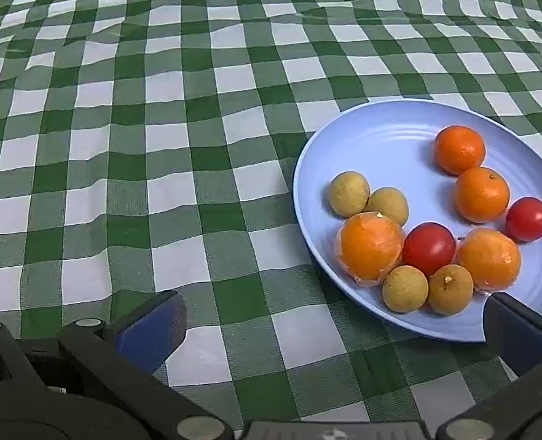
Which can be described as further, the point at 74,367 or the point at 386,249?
the point at 386,249

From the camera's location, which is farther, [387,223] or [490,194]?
[490,194]

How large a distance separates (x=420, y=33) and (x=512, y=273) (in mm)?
303

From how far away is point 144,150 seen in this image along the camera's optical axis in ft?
1.071

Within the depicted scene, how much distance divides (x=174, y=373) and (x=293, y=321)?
0.232ft

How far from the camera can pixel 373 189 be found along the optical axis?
0.305 m

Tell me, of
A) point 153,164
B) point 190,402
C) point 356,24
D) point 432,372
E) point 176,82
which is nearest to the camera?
point 190,402

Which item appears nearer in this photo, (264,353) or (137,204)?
(264,353)

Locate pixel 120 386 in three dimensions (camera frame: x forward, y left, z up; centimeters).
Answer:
(7.4, 2.7, -2.9)

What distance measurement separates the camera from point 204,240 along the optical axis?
0.909 feet

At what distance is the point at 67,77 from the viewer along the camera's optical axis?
1.203 ft

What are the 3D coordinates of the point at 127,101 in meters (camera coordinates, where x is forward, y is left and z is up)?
(0.355, 0.120, 0.094)

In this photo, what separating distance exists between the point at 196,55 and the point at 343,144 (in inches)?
6.71

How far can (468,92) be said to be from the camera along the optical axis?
0.387 metres

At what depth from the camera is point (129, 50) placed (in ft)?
1.289

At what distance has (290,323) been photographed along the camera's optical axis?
245 millimetres

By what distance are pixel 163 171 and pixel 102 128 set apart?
0.229 ft

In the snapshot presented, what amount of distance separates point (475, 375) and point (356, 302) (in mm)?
81

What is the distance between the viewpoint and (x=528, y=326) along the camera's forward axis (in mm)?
98

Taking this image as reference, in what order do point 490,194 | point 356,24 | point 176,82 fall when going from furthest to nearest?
point 356,24
point 176,82
point 490,194

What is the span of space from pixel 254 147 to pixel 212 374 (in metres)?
0.171

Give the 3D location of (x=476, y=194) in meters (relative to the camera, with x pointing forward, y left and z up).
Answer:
(0.276, -0.133, 0.016)

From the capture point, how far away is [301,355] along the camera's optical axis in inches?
9.23
